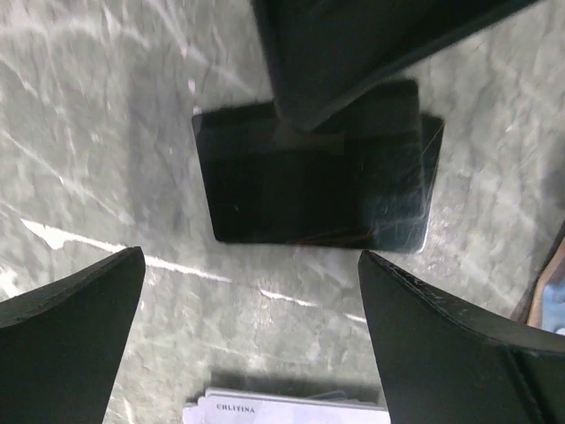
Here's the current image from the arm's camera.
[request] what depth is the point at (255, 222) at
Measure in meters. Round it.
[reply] 0.16 meters.
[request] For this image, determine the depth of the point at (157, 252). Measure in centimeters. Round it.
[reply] 17 centimeters.
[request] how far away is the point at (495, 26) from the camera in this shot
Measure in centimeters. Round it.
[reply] 14 centimeters.
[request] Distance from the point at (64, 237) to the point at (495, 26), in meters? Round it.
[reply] 0.20 meters.
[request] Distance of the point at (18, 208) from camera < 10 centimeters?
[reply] No.
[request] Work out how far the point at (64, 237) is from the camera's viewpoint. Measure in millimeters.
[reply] 172 millimeters.
